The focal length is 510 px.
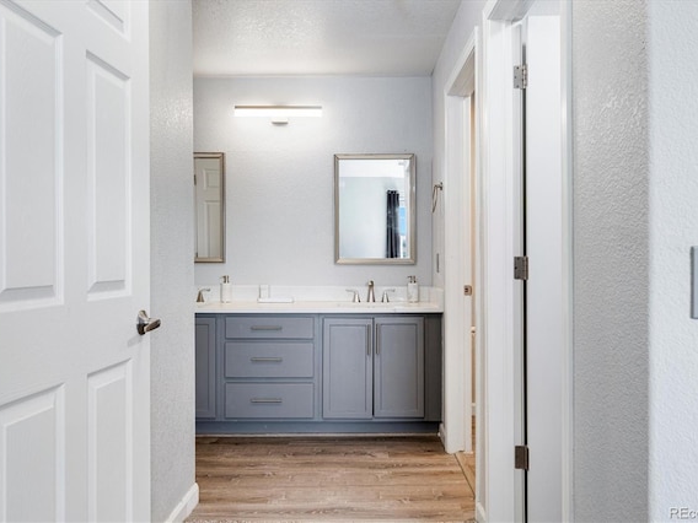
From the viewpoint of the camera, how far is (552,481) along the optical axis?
2008 millimetres

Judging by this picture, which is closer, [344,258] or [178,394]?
[178,394]

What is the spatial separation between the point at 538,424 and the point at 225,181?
9.07 feet

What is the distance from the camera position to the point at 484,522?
2115 millimetres

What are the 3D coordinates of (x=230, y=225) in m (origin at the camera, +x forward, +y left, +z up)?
(3.84, 0.88, 0.27)

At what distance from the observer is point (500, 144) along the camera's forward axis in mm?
2048

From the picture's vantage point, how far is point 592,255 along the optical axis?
1.11 meters

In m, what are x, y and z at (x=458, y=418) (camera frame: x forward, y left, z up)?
(3.08, -0.66, -0.94)

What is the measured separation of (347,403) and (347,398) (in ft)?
0.10

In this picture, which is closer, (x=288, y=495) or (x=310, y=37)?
(x=288, y=495)

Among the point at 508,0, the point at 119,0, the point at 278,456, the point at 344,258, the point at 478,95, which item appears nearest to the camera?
the point at 119,0

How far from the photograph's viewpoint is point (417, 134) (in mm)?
3822

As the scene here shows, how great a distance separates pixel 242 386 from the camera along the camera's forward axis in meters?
3.32

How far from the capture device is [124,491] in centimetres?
137

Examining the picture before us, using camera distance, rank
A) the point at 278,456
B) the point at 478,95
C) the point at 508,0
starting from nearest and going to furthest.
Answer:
the point at 508,0 → the point at 478,95 → the point at 278,456

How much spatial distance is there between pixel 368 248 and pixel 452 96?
4.12 ft

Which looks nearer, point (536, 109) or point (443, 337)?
point (536, 109)

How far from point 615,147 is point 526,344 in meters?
1.18

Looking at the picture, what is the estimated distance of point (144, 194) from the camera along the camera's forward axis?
1490 mm

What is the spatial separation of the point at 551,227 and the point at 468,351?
4.06ft

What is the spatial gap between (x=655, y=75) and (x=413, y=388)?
8.87 ft

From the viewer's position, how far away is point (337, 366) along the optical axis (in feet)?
10.9

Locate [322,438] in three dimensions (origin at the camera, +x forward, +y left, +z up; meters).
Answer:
(3.32, 0.17, -1.14)
